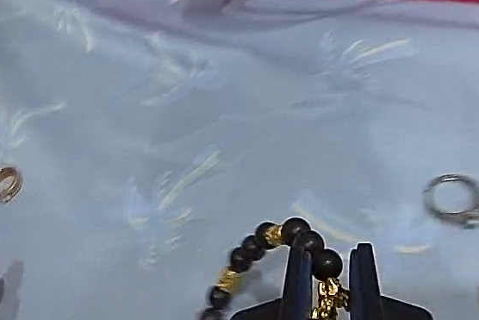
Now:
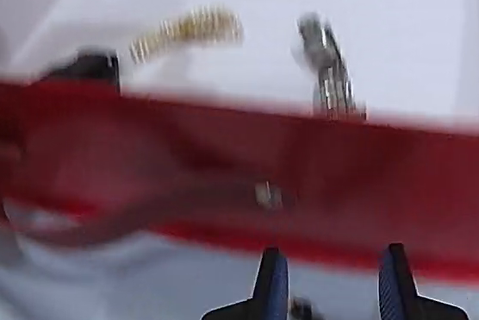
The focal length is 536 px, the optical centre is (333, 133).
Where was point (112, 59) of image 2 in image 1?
out of view
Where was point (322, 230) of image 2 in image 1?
out of view
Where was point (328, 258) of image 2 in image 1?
out of view
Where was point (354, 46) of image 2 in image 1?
out of view
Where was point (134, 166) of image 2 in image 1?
out of view
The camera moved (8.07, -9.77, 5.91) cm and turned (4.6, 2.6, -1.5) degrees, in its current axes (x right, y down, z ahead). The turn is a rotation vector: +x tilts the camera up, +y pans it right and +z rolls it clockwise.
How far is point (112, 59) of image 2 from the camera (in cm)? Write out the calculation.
Same point in image 1: out of view, so can't triangulate
Depth ≈ 28.7 cm
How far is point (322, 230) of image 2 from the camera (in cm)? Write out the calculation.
Same point in image 1: out of view, so can't triangulate
Depth ≈ 19.8 cm
